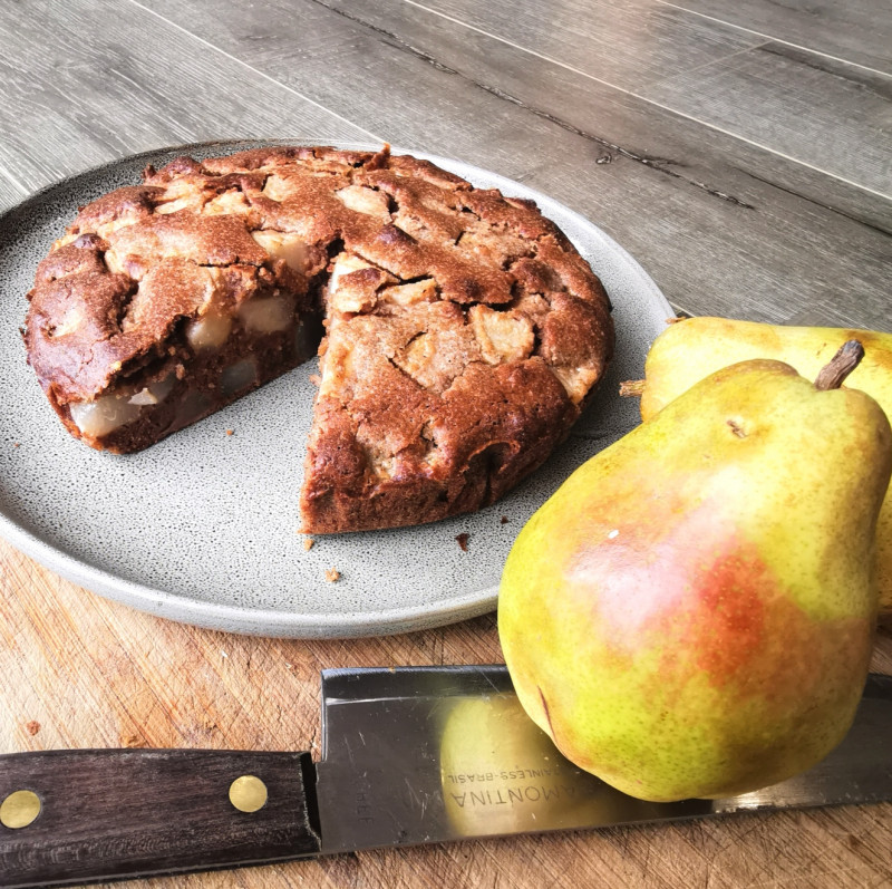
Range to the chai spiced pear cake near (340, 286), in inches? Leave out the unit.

16.8

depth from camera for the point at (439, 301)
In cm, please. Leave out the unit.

42.0

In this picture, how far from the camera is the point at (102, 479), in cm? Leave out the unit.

39.9

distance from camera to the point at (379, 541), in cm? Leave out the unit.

38.8

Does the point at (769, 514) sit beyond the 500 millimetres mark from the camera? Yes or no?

No.

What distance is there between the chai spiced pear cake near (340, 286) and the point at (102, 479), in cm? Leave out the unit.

9.8

